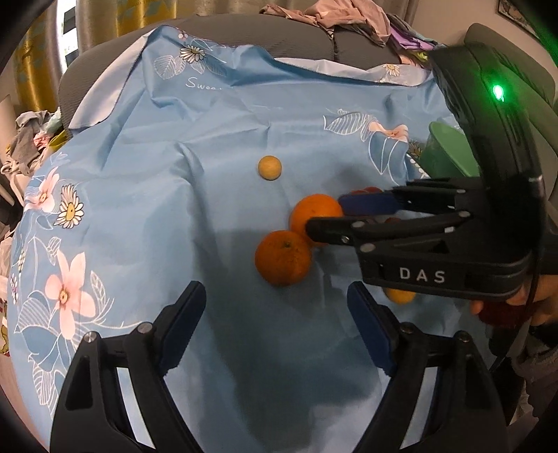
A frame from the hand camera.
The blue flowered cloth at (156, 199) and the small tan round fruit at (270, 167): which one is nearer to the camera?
the blue flowered cloth
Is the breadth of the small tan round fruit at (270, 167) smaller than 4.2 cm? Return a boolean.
true
